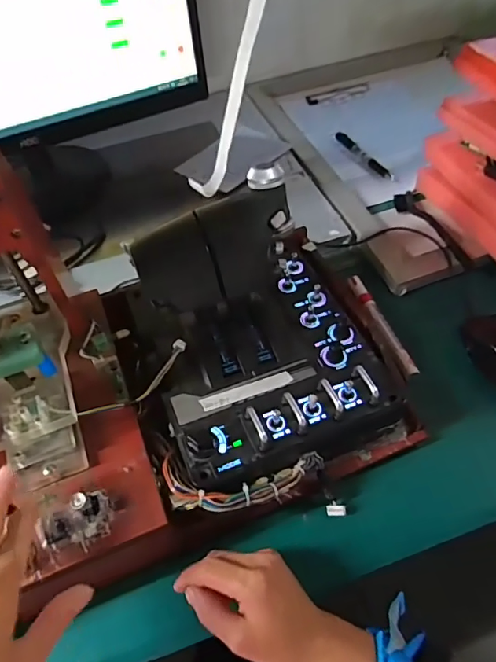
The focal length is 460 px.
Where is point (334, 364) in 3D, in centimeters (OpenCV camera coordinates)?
(7.4, 3.0, 39.3)

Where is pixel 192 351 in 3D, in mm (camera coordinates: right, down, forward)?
(-49, 19, 410)

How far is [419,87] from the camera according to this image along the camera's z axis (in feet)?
2.51

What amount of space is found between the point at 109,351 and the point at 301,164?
41.1 centimetres

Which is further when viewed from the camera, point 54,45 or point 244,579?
point 54,45

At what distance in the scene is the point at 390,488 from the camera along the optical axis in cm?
59.6

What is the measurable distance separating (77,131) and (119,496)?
0.52 metres

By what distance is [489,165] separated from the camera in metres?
0.51

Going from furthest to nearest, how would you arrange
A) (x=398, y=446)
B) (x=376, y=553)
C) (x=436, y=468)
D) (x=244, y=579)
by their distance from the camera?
(x=376, y=553) > (x=436, y=468) > (x=398, y=446) > (x=244, y=579)

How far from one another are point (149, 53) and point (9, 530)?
0.57m

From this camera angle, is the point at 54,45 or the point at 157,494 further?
the point at 54,45

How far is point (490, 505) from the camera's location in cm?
51.5

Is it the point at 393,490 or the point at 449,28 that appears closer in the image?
the point at 393,490

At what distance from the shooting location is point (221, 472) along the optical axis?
339 mm

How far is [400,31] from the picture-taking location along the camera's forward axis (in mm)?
860

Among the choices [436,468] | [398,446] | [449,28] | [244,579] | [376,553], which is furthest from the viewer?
[449,28]

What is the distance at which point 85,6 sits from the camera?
1.819 ft

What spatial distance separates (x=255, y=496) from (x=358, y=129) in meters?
0.60

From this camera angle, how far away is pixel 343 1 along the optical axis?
0.81m

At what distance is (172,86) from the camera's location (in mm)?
644

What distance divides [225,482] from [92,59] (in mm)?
549

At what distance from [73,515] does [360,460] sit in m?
0.23

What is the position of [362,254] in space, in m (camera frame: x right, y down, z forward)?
(0.141, -0.092, 0.570)
